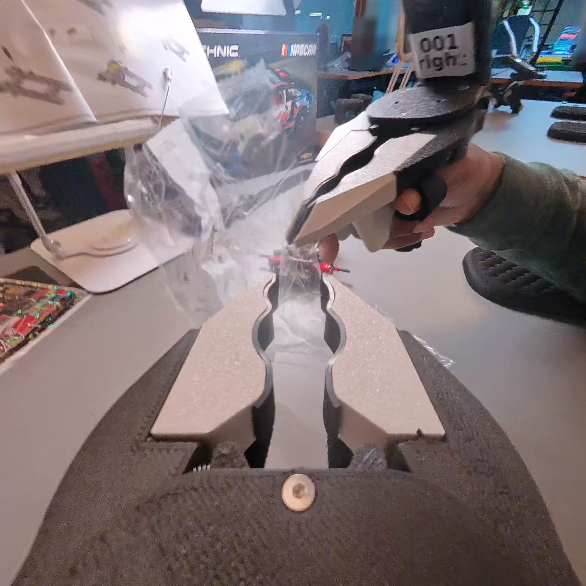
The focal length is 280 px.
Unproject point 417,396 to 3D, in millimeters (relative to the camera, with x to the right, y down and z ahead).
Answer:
(33, 27, 70)

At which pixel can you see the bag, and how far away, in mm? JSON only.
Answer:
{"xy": [202, 186], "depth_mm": 156}

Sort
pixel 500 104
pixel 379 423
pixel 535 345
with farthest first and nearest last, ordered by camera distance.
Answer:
pixel 500 104 → pixel 535 345 → pixel 379 423

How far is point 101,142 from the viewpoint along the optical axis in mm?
356

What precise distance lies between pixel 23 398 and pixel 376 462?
338mm

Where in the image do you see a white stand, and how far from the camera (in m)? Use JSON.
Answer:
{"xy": [106, 247], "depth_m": 0.437}

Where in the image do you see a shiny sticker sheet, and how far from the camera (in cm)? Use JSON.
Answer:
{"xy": [5, 315], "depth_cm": 34.3}

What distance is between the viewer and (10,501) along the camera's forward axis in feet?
0.652

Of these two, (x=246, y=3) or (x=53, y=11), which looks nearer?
(x=53, y=11)

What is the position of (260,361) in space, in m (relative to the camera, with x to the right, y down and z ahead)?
(-0.009, 0.021, 0.082)

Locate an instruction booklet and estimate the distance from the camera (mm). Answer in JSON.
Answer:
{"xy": [77, 43], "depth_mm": 335}

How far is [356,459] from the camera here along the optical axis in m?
0.057

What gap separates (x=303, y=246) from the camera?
0.166m

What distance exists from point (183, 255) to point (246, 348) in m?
0.101

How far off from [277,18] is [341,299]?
29.68 inches

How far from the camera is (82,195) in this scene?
6.055ft

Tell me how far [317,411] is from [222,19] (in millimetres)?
718

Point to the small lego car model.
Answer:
(328, 267)

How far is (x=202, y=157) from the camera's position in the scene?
0.158m

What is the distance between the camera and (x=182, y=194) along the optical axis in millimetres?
154

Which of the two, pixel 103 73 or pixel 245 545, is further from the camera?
pixel 103 73

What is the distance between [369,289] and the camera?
37.2 cm
